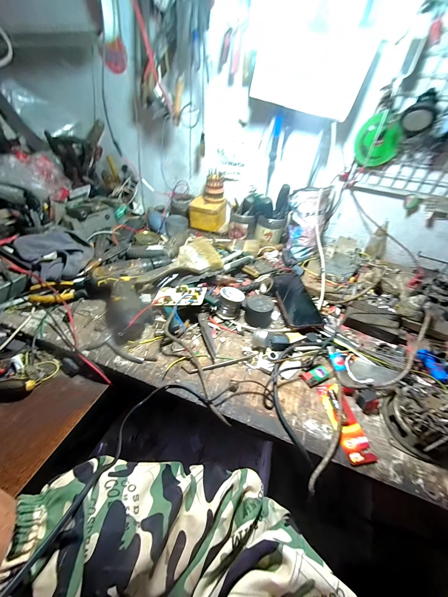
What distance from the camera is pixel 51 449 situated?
0.36 meters

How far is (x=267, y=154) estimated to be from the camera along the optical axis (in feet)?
1.97

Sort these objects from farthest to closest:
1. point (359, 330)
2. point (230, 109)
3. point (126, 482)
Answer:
1. point (230, 109)
2. point (359, 330)
3. point (126, 482)

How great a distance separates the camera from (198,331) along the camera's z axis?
48.8cm

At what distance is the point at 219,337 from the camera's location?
1.579 ft

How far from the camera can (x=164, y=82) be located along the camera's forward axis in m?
0.57

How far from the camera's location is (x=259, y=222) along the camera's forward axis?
68.8cm

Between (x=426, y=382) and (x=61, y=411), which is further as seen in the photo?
(x=426, y=382)

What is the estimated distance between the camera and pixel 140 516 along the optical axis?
227 mm

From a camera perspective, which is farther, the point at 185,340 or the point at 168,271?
the point at 168,271

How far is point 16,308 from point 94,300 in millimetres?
150

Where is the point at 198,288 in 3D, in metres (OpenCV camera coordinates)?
(-0.053, -0.021, 0.488)

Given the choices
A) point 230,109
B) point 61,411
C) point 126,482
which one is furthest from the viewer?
point 230,109

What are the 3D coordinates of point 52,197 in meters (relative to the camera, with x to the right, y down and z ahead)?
(-0.442, -0.261, 0.604)

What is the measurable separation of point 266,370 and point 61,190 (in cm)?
71.5

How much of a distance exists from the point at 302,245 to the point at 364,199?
212 mm

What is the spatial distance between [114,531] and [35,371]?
347 millimetres

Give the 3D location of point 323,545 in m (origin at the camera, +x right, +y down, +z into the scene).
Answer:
(0.338, 0.837, 0.791)

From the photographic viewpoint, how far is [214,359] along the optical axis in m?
0.44

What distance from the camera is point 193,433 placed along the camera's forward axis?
1124 millimetres

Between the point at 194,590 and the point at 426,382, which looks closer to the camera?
the point at 194,590

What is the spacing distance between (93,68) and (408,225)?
910 millimetres

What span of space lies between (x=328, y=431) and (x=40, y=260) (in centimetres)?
65.8
